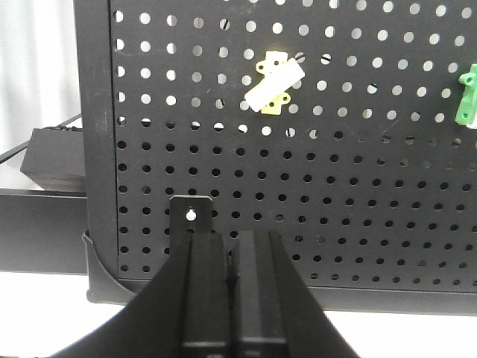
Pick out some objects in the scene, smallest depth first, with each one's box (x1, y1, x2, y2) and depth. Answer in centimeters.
black metal bracket: [53, 196, 358, 358], 7.9 cm
yellow plastic part: [256, 51, 291, 115], 22.4 cm
green plastic part: [455, 63, 477, 125], 23.4 cm
black perforated metal panel: [111, 0, 477, 292], 25.5 cm
black metal bracket: [82, 231, 135, 304], 27.9 cm

